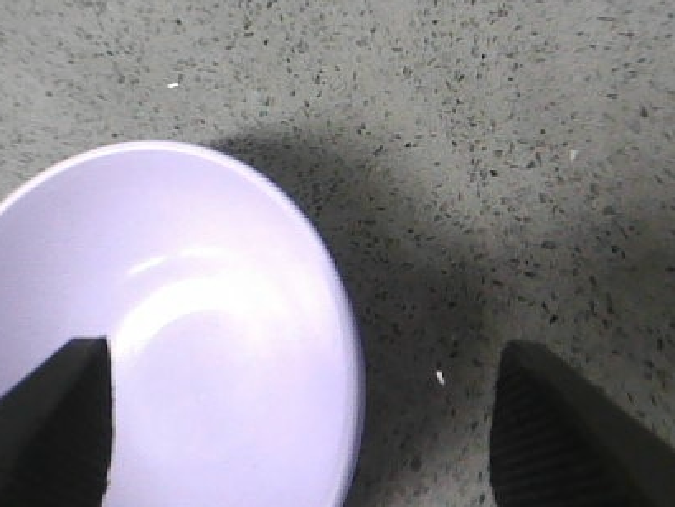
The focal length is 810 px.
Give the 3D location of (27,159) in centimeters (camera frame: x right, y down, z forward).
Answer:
(-10.8, -3.3, 28.0)

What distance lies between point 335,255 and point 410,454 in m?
0.059

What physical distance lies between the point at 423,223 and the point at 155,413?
0.307ft

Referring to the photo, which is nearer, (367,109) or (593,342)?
(593,342)

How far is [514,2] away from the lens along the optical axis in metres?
0.234

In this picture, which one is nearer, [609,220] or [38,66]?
[609,220]

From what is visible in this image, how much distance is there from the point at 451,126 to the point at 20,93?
6.23 inches

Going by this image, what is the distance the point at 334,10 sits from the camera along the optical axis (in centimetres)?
25.2

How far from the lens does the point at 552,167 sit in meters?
0.220

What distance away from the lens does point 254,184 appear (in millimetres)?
195

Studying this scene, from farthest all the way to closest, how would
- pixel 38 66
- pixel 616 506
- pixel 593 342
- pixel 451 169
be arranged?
pixel 38 66 > pixel 451 169 > pixel 593 342 > pixel 616 506

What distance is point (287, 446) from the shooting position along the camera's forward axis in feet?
0.717

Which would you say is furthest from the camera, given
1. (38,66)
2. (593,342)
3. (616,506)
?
(38,66)

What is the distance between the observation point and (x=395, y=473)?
8.55 inches

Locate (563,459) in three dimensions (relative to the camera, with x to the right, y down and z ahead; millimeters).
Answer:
(26, 23, 96)

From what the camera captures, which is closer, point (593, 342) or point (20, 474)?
point (20, 474)

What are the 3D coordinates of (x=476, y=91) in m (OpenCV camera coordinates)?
(0.040, -0.046, 0.232)

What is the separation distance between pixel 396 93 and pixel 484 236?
5.1 cm

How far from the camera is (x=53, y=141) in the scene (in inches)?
10.91

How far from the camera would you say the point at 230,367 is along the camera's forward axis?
0.232 m

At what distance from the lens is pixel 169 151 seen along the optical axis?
0.675 feet

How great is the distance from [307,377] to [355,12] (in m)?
0.113

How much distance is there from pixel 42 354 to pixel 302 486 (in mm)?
85
